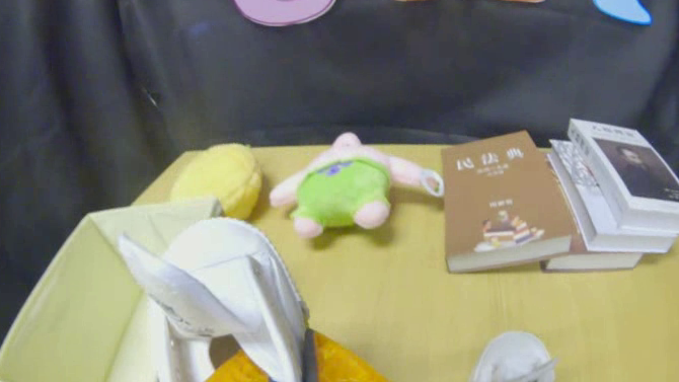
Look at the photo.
[INFO] camera range to the storage box seen at x=79, y=327 (m): 0.265
[INFO] camera range to the yellow plush seen at x=219, y=178 (m): 0.504
[INFO] camera range to the brown book seen at x=501, y=201 (m): 0.426
[INFO] camera range to the spot at pixel x=236, y=34 (m): 0.751
[INFO] camera range to the spot at pixel x=234, y=39 (m): 0.759
